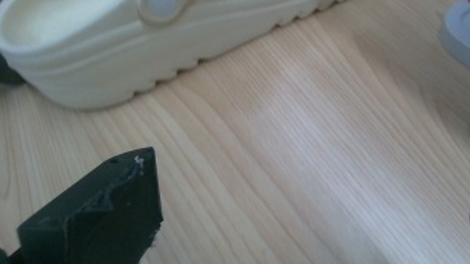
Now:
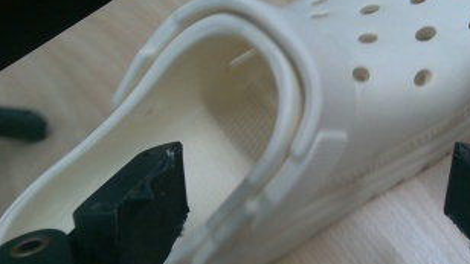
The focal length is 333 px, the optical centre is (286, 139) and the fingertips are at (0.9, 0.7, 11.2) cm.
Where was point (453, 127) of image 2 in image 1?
out of view
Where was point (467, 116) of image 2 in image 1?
out of view
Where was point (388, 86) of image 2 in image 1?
out of view
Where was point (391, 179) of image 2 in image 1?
[291, 8]
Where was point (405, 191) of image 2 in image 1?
[309, 30]
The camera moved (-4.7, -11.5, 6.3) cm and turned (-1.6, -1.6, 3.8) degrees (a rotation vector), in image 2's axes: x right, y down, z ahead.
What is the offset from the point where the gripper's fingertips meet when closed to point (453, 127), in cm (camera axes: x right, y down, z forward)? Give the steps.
In image 1: out of view, so can't triangulate
Depth ≈ 15.1 cm
Right of the camera = (x − centre x) × depth / focal length = (453 − 286) × 15.1 / 333 = 7.6 cm
Down from the camera = (y − centre y) × depth / focal length = (127 − 139) × 15.1 / 333 = -0.5 cm
Offset = (right, down, depth) − fingertips = (7.6, -0.5, 15.1) − (0.9, 0.7, 11.2) = (6.7, -1.2, 3.9) cm
If I closed now, would that point be between the fingertips? no
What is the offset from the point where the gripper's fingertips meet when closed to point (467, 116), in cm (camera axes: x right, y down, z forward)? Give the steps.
In image 1: out of view, so can't triangulate
Depth ≈ 14.9 cm
Right of the camera = (x − centre x) × depth / focal length = (467 − 286) × 14.9 / 333 = 8.1 cm
Down from the camera = (y − centre y) × depth / focal length = (116 − 139) × 14.9 / 333 = -1.0 cm
Offset = (right, down, depth) − fingertips = (8.1, -1.0, 14.9) − (0.9, 0.7, 11.2) = (7.2, -1.7, 3.7) cm
If I closed now, would that point be between the fingertips? no
